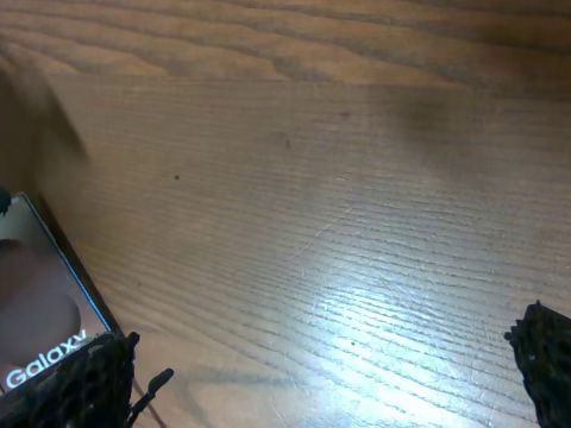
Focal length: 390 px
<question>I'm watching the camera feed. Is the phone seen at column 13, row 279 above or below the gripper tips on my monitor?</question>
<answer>above</answer>
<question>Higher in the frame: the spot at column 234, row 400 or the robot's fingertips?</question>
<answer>the robot's fingertips</answer>
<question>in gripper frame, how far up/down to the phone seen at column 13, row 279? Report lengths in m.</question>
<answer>0.10 down</answer>
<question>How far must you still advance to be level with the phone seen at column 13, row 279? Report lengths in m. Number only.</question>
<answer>0.18</answer>
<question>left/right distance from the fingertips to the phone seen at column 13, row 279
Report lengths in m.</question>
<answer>0.24 to the left</answer>
